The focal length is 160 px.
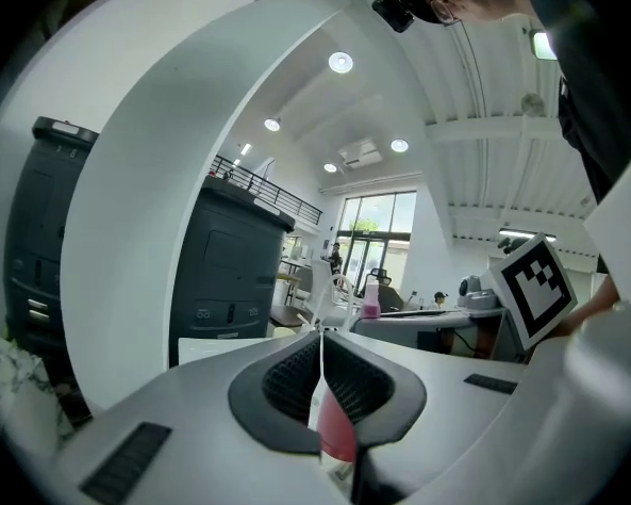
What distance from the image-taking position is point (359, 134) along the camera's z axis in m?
4.45

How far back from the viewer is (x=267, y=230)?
71.0cm

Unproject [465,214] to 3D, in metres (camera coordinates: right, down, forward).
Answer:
(3.014, -0.788, 2.497)

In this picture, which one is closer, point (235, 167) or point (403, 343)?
point (403, 343)

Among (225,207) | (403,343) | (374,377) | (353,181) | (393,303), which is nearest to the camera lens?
(374,377)

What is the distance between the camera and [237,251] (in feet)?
1.97

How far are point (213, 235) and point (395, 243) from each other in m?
5.91

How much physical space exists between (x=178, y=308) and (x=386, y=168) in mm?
6775

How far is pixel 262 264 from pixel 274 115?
6.02 meters

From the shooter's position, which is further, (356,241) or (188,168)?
(356,241)

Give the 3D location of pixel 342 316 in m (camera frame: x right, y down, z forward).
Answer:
(0.240, 0.583, 1.380)

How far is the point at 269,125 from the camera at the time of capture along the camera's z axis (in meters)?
4.53

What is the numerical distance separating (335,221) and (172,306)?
276.81 inches

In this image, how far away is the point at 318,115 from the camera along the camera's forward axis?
4133mm

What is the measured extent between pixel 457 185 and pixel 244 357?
3.27 m

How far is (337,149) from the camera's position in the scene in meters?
5.44

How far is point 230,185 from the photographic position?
480mm

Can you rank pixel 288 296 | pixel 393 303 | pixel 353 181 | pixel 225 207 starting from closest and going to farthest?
pixel 225 207 < pixel 393 303 < pixel 288 296 < pixel 353 181

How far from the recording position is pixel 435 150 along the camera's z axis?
4.938ft

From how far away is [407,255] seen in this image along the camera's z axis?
15.587 feet

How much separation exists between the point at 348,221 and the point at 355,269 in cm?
218.6

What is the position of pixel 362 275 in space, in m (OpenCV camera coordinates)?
(1.803, 0.880, 6.008)
